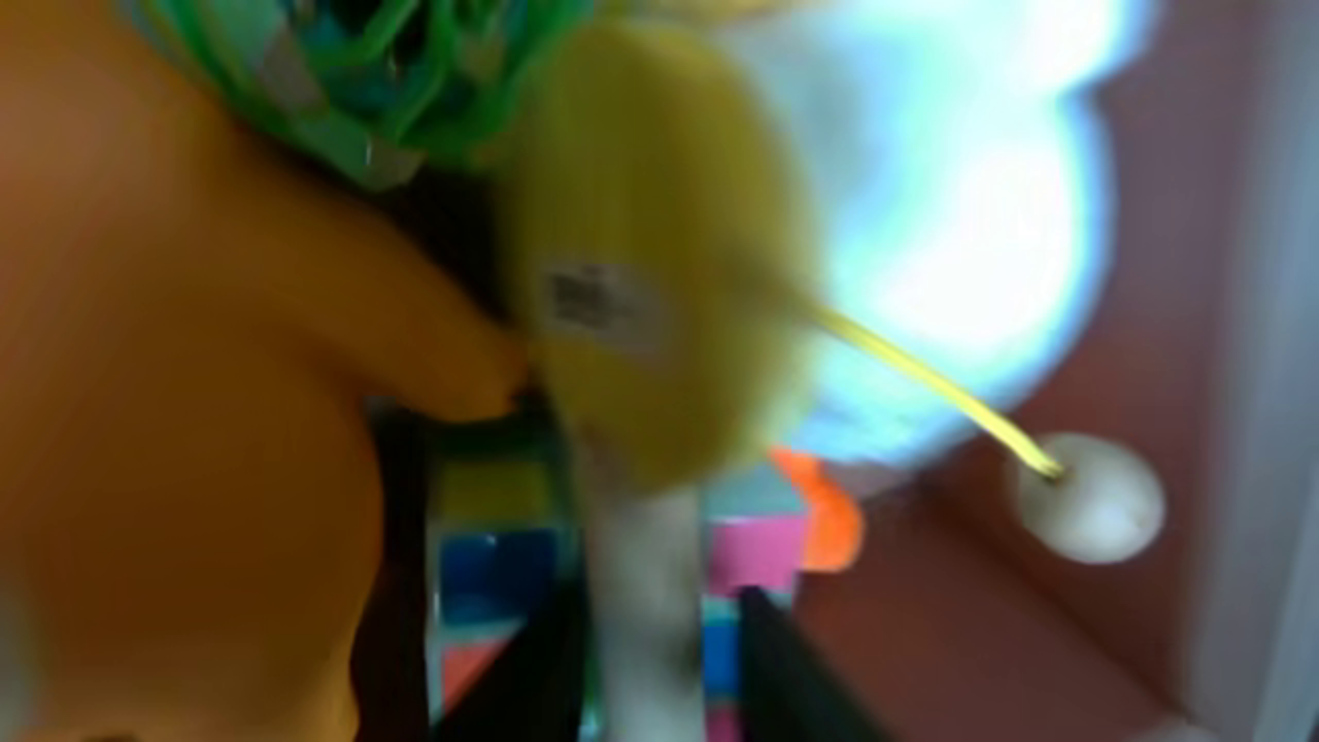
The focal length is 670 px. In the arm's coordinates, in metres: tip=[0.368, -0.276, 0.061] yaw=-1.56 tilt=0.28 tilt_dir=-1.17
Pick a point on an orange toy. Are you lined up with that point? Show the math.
Orange toy: at (221, 301)
Where the gripper would land: (656, 610)
Offset right in the image ≈ -0.051 m
Offset up in the image ≈ 0.045 m
Image right, in the arm's axes = (cos(yaw), sin(yaw)) = (cos(-1.56), sin(-1.56)) = (0.011, -1.000)
Image up, in the arm's axes = (-sin(yaw), cos(yaw)) = (1.000, 0.011)
Move = offset right · image right + offset up · image up = -0.051 · (0.011, -1.000) + 0.045 · (1.000, 0.011) = (0.044, 0.051) m
Target = tip + move = (0.368, -0.276) + (0.044, 0.051) = (0.412, -0.225) m
Distance to move = √(0.044² + 0.051²) = 0.067 m
Lined up (within 0.02 m)? 0.067 ≥ 0.02, so no
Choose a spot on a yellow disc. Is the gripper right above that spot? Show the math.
Yellow disc: at (652, 188)
Where the gripper would land: (656, 610)
Offset right in the image ≈ -0.001 m
Offset up in the image ≈ 0.058 m
Image right, in the arm's axes = (cos(yaw), sin(yaw)) = (cos(-1.56), sin(-1.56)) = (0.011, -1.000)
Image up, in the arm's axes = (-sin(yaw), cos(yaw)) = (1.000, 0.011)
Move = offset right · image right + offset up · image up = -0.001 · (0.011, -1.000) + 0.058 · (1.000, 0.011) = (0.058, 0.002) m
Target = tip + move = (0.368, -0.276) + (0.058, 0.002) = (0.426, -0.274) m
Distance to move = √(0.058² + 0.002²) = 0.058 m
Lined up (within 0.02 m)? 0.058 ≥ 0.02, so no
